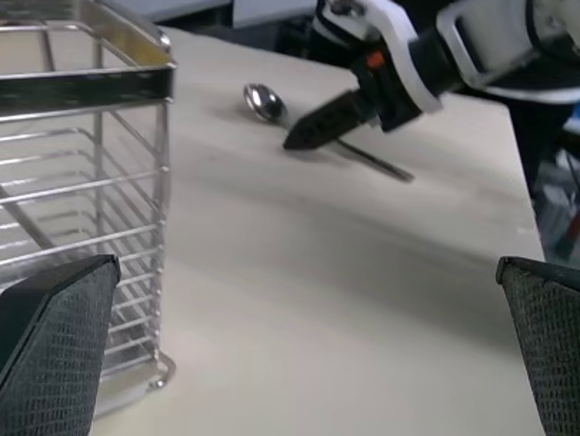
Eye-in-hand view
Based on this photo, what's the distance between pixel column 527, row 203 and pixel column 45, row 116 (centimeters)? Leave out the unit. 40.0
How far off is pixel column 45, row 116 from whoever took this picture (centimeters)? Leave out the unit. 14.5
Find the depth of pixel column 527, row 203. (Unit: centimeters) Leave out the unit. 45.6
